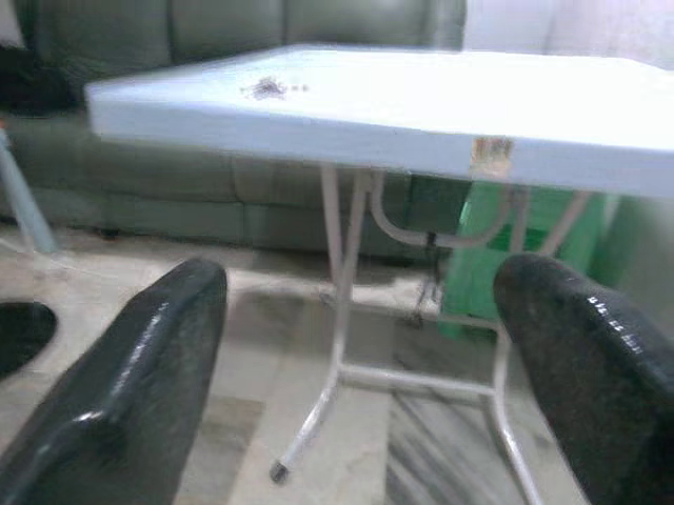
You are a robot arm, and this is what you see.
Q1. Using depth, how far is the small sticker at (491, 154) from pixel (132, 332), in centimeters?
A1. 33.6 cm

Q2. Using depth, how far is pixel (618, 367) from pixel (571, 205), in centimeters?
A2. 67.9 cm

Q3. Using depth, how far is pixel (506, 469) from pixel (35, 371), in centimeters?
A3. 111.1 cm

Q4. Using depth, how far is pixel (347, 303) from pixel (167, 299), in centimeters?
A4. 81.6 cm

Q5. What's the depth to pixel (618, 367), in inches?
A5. 2.5 in

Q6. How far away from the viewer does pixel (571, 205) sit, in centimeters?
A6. 65.5 cm

